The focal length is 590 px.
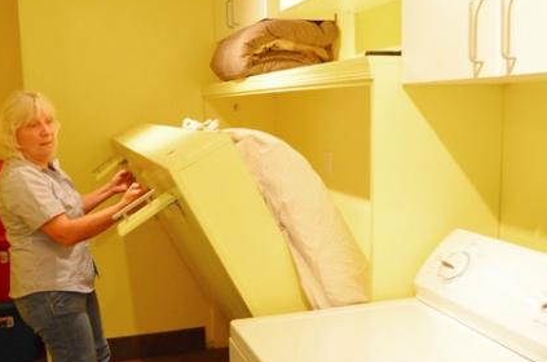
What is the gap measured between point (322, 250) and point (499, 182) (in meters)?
0.60

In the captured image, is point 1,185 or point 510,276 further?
point 1,185

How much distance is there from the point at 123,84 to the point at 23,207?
52.5 inches

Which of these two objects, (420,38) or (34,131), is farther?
(34,131)

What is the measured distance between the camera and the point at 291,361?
1.34 metres

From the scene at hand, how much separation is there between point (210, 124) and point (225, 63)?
0.80m

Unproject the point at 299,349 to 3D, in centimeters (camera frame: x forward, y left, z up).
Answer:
(140, -6, -41)

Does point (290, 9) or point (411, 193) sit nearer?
point (411, 193)

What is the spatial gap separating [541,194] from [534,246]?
0.15 metres

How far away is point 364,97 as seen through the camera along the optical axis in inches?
92.9

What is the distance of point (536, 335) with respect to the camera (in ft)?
4.19

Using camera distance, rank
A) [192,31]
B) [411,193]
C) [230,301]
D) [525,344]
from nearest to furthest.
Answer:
[525,344], [411,193], [230,301], [192,31]

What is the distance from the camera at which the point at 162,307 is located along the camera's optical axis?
11.3 ft

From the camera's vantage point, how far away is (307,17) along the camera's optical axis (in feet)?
8.16

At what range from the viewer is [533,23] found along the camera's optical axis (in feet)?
3.77

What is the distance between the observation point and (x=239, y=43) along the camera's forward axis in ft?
8.30

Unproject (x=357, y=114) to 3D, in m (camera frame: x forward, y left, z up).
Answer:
(2.41, -0.34, 0.27)

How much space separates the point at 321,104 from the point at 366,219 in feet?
2.34

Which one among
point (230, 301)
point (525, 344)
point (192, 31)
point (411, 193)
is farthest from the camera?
point (192, 31)

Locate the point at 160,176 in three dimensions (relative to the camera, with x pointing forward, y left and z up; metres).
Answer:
(1.75, 0.33, 0.01)

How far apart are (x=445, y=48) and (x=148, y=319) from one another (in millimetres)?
2575

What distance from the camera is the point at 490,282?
1.47 meters

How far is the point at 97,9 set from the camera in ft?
10.4
